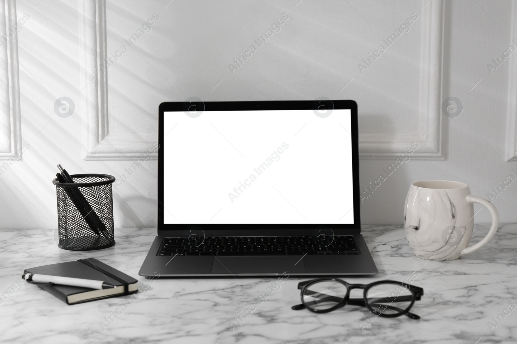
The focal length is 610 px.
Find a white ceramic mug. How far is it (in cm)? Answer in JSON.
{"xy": [443, 220], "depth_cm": 82.4}
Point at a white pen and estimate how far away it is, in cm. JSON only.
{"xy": [68, 280], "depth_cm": 74.4}
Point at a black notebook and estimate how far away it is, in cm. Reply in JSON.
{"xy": [85, 273], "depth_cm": 76.9}
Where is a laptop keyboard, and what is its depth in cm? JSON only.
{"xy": [258, 246], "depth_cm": 87.8}
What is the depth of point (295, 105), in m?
0.95
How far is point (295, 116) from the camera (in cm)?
95.6
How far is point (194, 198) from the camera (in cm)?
95.3
